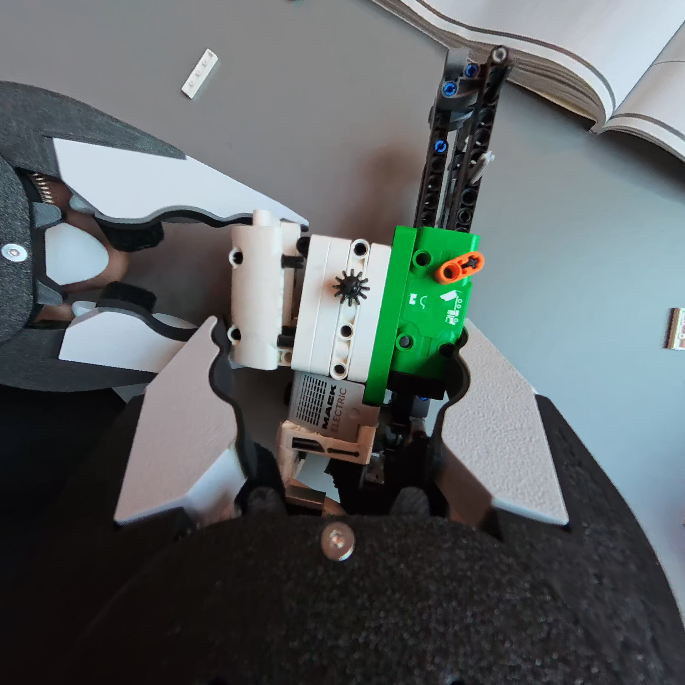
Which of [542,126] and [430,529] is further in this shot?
[542,126]

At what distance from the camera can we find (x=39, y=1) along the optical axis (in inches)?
8.33

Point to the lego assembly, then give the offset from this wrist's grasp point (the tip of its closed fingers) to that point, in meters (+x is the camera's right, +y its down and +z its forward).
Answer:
(348,311), offset (0.003, 0.003, -0.041)

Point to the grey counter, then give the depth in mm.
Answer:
[296, 111], 191 mm

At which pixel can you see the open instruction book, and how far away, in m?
[556, 55], 0.149 m

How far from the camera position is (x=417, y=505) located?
58 millimetres

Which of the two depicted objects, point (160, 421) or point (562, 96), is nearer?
point (160, 421)

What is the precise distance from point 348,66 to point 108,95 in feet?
0.574

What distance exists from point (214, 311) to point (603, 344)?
9.95 inches

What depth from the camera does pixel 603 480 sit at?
0.063 m

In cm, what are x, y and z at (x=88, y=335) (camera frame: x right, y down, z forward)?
(-10.3, -0.3, 11.7)

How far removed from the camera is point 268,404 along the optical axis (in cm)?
20.5

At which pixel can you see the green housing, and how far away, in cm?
(426,307), 11.0 cm

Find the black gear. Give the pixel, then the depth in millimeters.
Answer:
(350, 287), 105 millimeters

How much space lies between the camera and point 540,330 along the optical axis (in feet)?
0.583

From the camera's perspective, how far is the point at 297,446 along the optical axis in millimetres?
120

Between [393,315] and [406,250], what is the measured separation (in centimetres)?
2.5

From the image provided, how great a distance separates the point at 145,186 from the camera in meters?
0.113

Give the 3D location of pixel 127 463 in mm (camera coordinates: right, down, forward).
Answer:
(-50, 28, 66)

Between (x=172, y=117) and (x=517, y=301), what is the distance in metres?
0.266

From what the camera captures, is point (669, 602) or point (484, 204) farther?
point (484, 204)

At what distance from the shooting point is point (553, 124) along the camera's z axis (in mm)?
170
